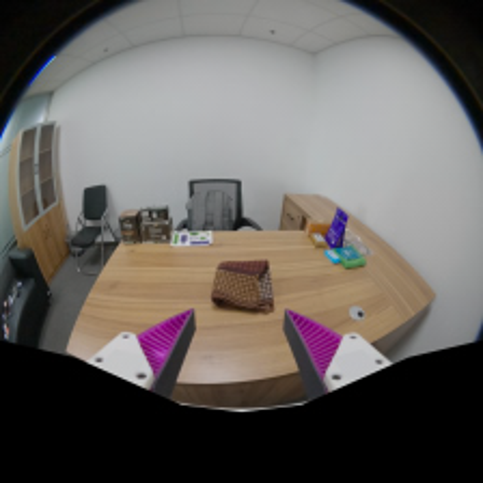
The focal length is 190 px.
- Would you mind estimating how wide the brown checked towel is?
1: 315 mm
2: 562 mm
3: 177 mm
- 3
